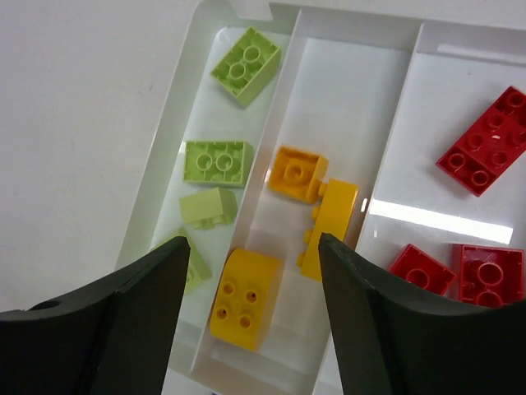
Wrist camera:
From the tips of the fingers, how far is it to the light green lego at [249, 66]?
0.147 metres

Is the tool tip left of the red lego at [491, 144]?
yes

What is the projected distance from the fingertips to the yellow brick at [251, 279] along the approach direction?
0.012 metres

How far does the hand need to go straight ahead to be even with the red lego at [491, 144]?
0.068 metres

